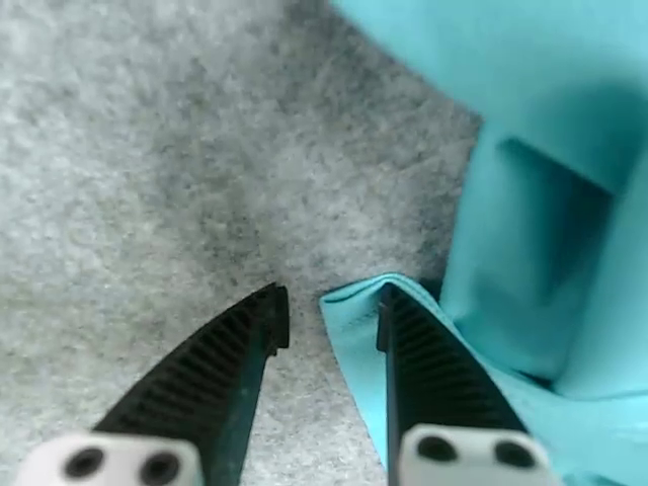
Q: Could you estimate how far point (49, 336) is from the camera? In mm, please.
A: Maybe 173 millimeters.
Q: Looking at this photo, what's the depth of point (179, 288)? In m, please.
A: That's 0.162 meters.
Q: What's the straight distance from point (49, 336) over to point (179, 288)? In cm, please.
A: Straight line: 5.7 centimeters.
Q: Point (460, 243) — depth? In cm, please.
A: 14.1 centimeters or so.
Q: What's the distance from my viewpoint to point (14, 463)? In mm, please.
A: 204 millimeters, roughly.
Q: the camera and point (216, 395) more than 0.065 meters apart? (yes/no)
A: Yes.
